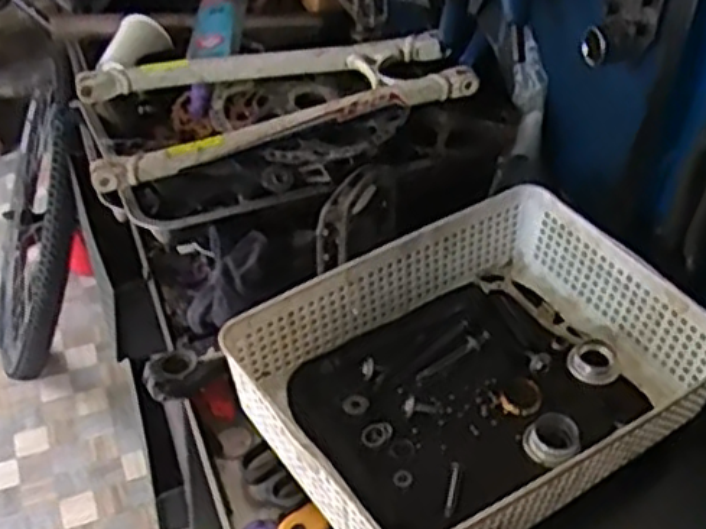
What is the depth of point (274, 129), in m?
0.864
